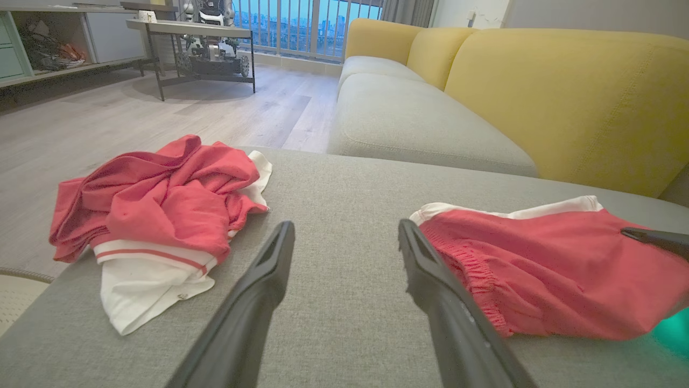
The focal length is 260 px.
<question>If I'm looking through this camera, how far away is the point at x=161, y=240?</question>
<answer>That's 7.6 in.</answer>
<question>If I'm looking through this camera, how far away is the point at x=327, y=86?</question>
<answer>That's 112.4 in.</answer>
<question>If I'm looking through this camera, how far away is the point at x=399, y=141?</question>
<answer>That's 26.3 in.</answer>
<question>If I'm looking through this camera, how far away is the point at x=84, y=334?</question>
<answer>That's 7.1 in.</answer>
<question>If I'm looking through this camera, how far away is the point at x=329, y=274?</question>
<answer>That's 9.5 in.</answer>
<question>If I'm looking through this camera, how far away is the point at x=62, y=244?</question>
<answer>That's 8.9 in.</answer>
